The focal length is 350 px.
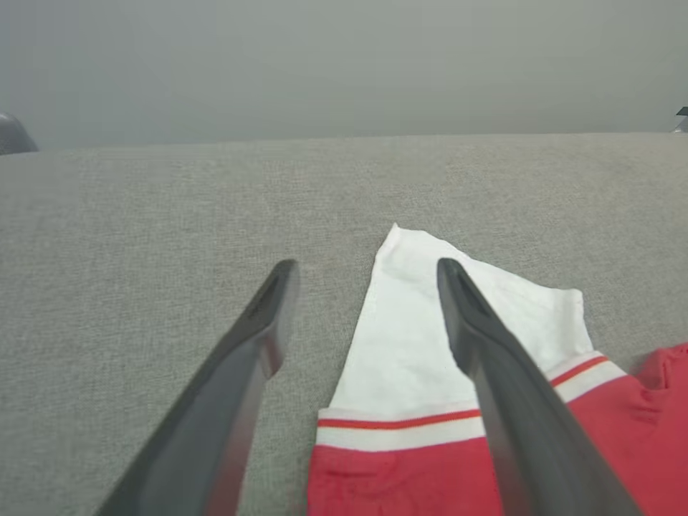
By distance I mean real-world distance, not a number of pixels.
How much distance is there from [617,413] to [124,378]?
25.5cm

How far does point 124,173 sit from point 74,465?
189 millimetres

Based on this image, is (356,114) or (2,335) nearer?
(2,335)

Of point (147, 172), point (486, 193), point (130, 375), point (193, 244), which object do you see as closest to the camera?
point (130, 375)

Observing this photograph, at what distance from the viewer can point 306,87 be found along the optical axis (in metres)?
0.474

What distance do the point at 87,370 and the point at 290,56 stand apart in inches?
16.39

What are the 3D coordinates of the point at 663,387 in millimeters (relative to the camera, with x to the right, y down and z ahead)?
(185, 75, 192)

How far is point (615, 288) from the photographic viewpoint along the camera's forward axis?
0.778 ft

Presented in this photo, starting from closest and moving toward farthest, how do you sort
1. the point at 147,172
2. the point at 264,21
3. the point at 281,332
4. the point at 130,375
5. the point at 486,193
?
the point at 281,332 → the point at 130,375 → the point at 147,172 → the point at 486,193 → the point at 264,21

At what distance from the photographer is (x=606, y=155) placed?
362 mm

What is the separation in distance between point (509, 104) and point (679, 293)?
0.420 meters

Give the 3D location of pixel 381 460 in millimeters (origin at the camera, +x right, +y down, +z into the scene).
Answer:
(17, 91, 158)

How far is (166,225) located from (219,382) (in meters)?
0.185

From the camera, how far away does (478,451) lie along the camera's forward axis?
16.5 cm

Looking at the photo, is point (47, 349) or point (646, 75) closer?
point (47, 349)

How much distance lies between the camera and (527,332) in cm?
20.3

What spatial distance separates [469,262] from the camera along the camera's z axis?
0.230 m

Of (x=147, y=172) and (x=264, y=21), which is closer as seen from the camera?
(x=147, y=172)

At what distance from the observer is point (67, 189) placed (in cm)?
23.6

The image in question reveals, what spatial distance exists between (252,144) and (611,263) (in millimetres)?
298

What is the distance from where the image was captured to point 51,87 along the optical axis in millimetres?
422

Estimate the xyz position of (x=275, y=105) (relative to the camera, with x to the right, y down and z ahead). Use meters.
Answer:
(-0.097, -0.218, 0.490)

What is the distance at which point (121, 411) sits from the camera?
0.525 ft
